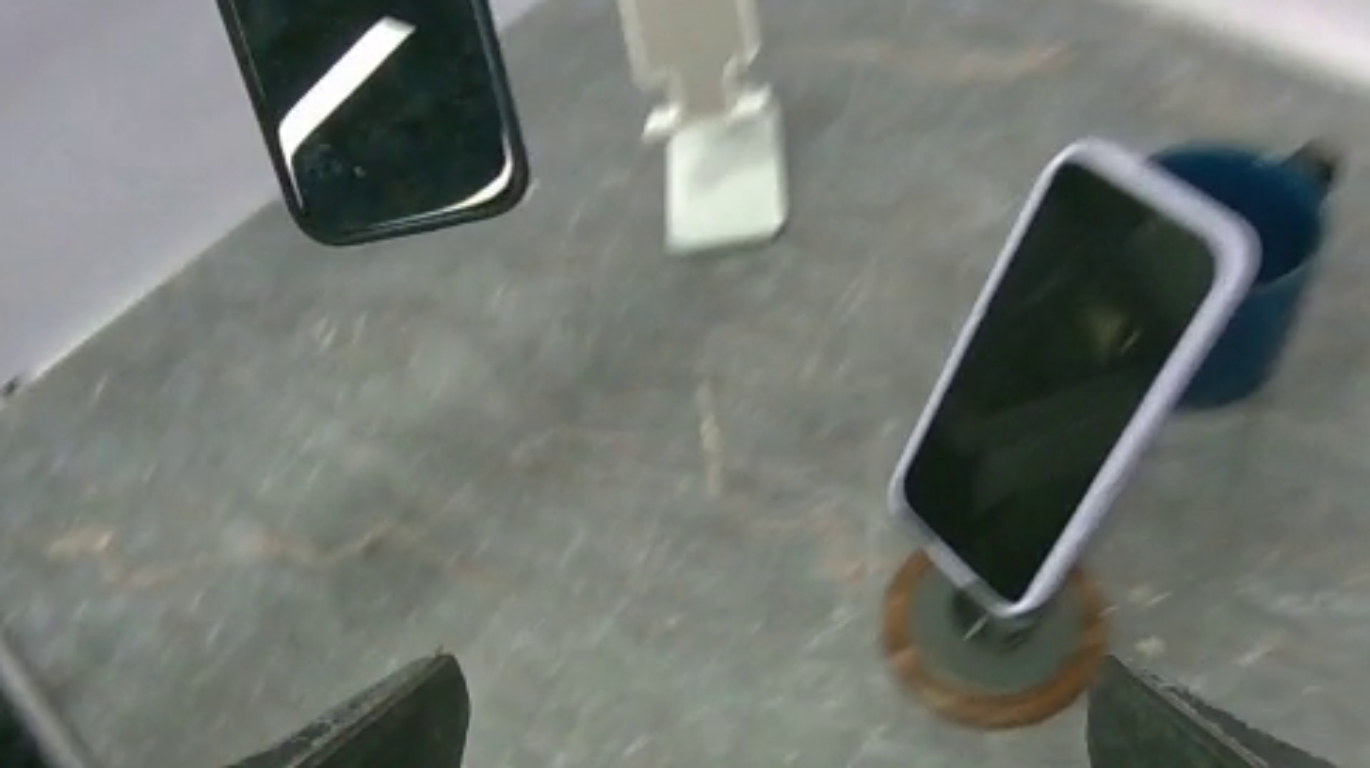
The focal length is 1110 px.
nearer item, the round stand near (984, 670) vs the phone near (1122, 272) = The phone
the phone near (1122, 272) tip-to-tip length = 15.7 centimeters
real distance the phone near (1122, 272) to the blue mug near (1275, 190) = 18.4 centimeters
